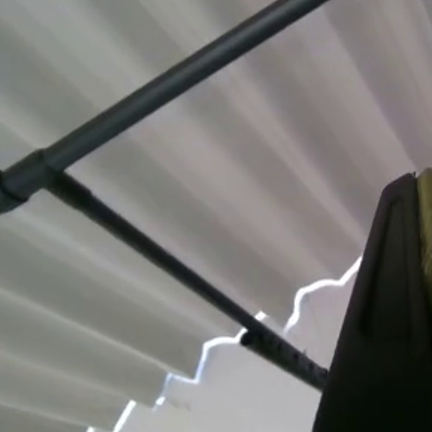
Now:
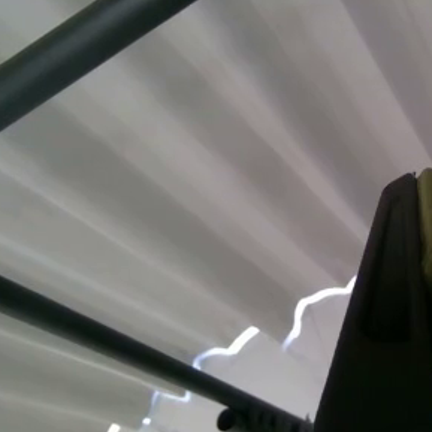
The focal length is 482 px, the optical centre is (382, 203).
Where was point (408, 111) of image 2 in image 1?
[391, 122]
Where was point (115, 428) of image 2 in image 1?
[132, 404]
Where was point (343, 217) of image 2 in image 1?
[336, 214]
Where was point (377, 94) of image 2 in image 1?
[365, 108]
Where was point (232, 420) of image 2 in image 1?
[250, 339]
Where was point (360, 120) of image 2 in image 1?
[351, 129]
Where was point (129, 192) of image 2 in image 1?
[157, 187]
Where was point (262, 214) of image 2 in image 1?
[267, 209]
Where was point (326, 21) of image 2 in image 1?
[323, 48]
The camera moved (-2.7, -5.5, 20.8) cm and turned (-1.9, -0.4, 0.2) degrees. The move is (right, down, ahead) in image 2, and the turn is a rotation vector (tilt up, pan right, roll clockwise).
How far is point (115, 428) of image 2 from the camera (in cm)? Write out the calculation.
Same point in image 1: (132, 404)
Lens distortion: too large to triangulate
Depth by eye ~ 145.8 cm
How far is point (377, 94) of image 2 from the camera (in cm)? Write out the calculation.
Same point in image 1: (365, 108)
Lens distortion: small
Corrected for the turn = (365, 108) rotated by (1.9, 0.4, -0.2) degrees = (368, 91)
Shift in x = 368 - 377 = -9 px, too small to triangulate
Depth by eye ~ 107.8 cm
